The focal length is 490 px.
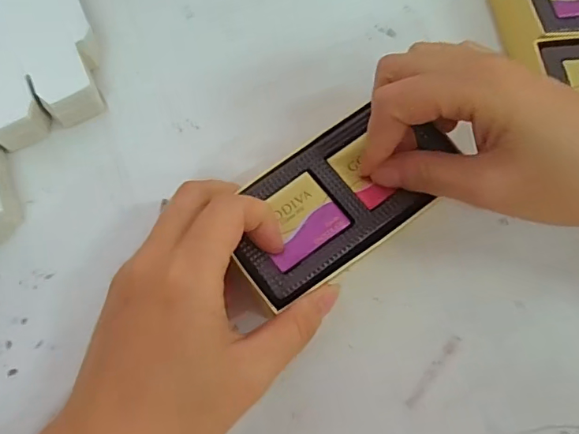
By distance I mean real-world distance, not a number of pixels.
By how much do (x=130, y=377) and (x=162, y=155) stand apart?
0.406ft

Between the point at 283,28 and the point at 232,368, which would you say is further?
the point at 283,28

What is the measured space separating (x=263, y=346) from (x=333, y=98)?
149mm

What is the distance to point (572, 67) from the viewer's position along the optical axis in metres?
0.259

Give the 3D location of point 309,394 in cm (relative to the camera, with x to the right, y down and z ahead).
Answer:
(0.8, 7.9, 23.1)

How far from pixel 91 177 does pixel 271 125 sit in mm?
103

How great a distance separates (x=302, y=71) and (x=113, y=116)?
4.44 inches

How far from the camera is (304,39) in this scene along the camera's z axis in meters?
0.289

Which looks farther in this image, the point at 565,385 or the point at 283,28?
the point at 283,28

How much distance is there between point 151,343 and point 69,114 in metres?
0.139

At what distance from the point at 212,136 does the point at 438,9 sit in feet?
0.519

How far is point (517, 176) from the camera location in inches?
7.47

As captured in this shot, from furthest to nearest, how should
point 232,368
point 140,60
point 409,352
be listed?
point 140,60
point 409,352
point 232,368

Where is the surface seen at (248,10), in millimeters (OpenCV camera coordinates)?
(-26, -128, 290)

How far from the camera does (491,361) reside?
247mm

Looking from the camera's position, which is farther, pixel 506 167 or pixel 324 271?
pixel 324 271

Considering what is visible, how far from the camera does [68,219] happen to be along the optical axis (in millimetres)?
242

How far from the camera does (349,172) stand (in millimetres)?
236

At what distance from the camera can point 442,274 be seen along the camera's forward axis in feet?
0.824

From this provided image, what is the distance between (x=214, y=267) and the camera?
178 mm

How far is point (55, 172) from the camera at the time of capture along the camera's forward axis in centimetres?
24.5

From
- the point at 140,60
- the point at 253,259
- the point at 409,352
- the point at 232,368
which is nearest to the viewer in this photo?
the point at 232,368

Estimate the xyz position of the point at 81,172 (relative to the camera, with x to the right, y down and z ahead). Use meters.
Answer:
(-0.111, -0.024, 0.248)
